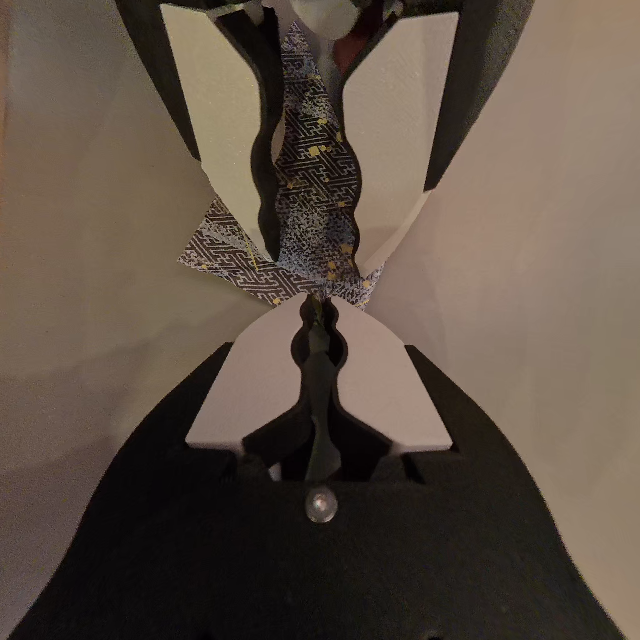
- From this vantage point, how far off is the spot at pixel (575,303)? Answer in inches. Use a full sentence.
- In camera coordinates, the spot at pixel (575,303) has a depth of 5.4 inches.
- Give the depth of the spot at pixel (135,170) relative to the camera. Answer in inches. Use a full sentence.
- Relative to the camera, the spot at pixel (135,170) sits at a depth of 6.3 inches.
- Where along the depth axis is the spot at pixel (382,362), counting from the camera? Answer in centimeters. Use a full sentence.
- The spot at pixel (382,362) lies at roughly 8.7 centimeters from the camera.
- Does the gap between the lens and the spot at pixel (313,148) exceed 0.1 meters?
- yes
